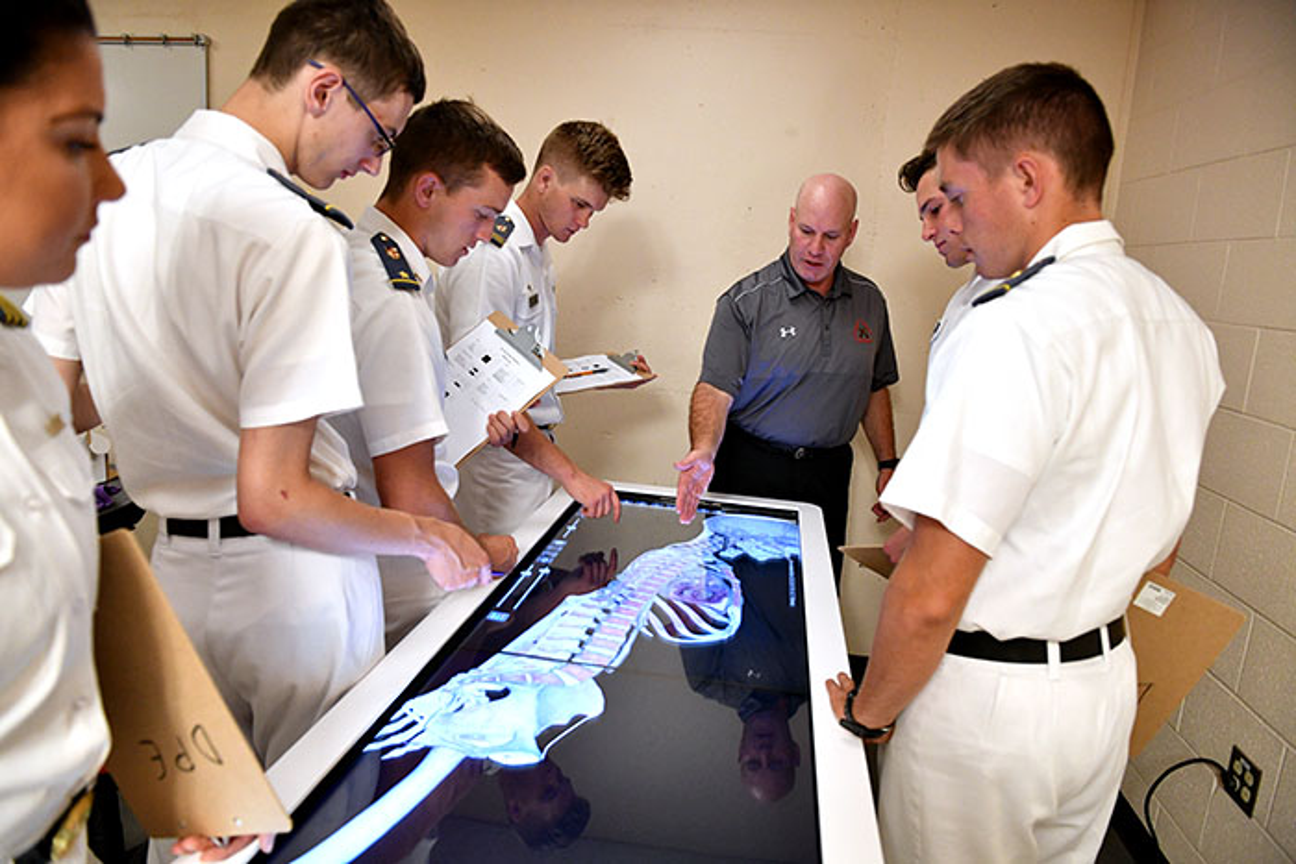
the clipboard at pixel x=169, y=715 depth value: 82.1 centimetres
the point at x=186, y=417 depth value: 115.2 centimetres
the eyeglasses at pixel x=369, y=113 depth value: 127.1 centimetres
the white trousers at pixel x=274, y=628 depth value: 123.7 centimetres
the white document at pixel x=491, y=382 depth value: 173.9 centimetres
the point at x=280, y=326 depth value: 111.4 centimetres
